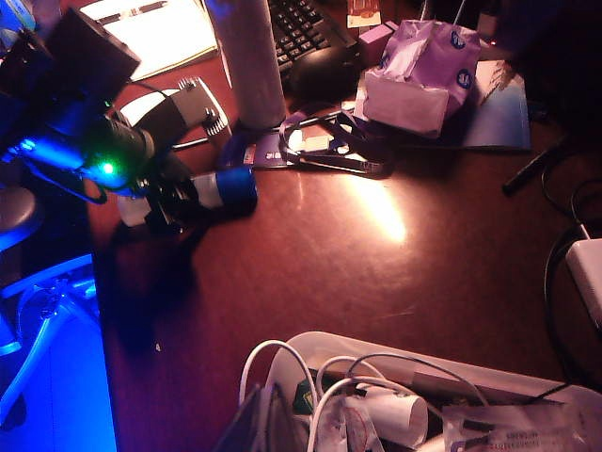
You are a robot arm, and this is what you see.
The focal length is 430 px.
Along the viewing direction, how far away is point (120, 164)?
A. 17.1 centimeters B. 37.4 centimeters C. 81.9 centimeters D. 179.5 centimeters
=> B
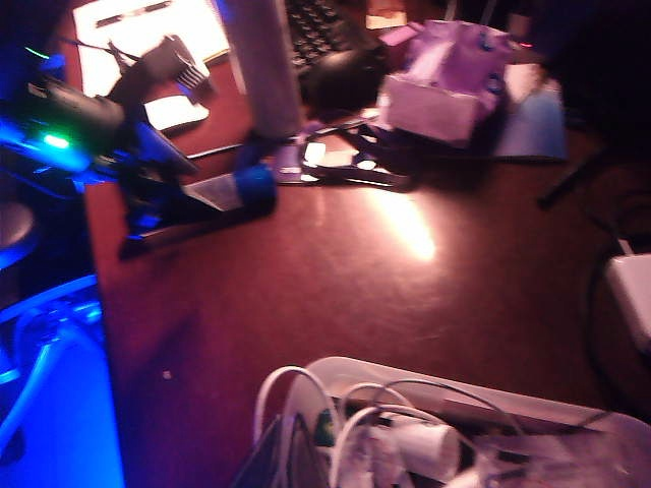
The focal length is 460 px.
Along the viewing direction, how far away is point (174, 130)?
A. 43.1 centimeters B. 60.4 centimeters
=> B
